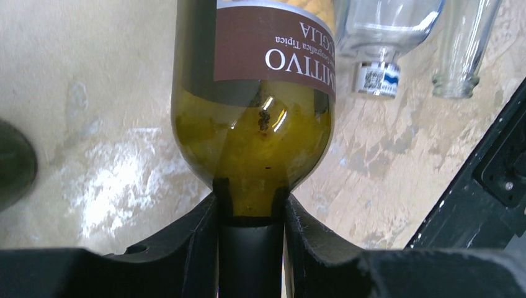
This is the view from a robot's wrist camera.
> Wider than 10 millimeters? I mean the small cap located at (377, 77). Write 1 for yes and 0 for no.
1
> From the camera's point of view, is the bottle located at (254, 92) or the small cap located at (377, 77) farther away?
The small cap, it's more distant.
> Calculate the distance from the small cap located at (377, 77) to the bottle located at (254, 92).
That's roughly 121 millimeters.
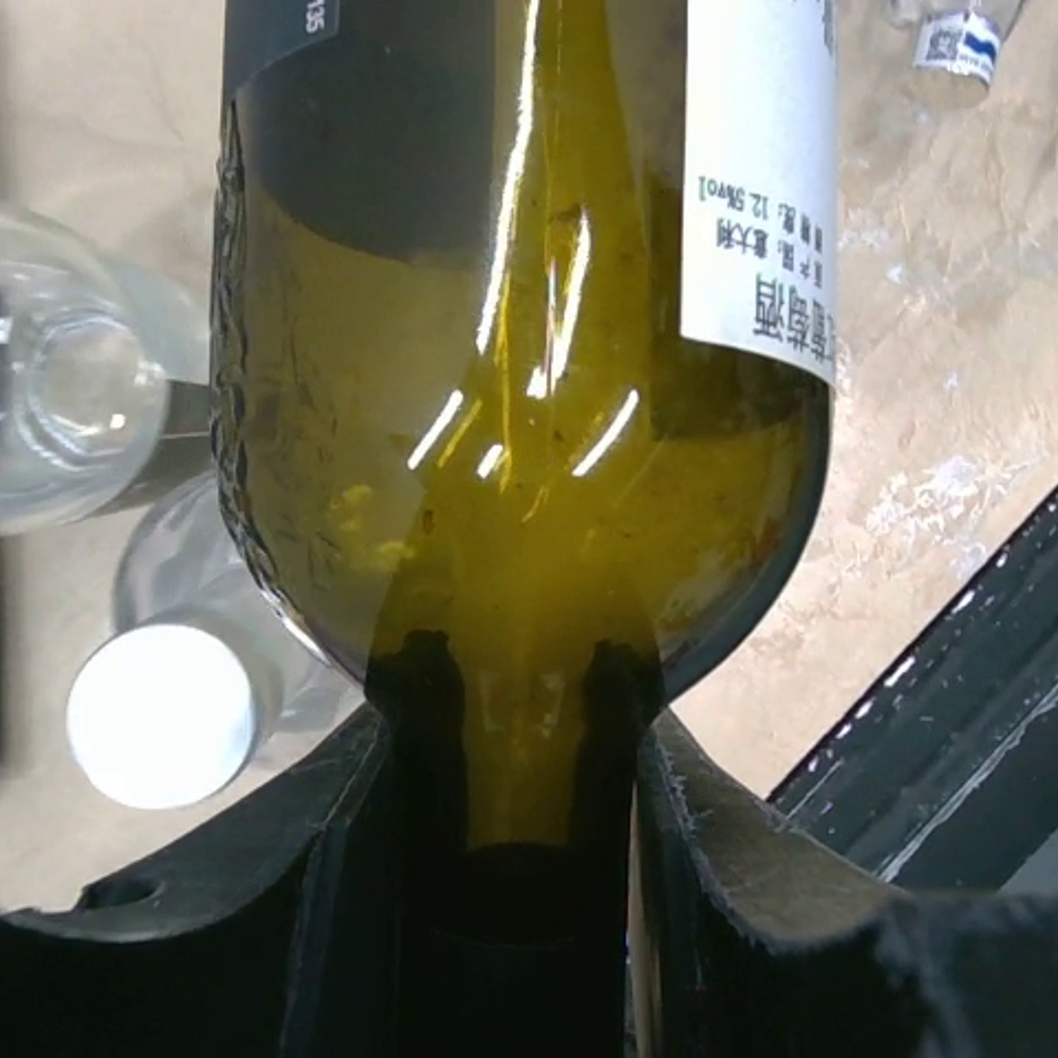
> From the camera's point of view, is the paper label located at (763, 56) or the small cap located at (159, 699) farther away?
The small cap, it's more distant.
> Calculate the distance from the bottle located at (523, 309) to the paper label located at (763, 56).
That's roughly 35 millimeters.
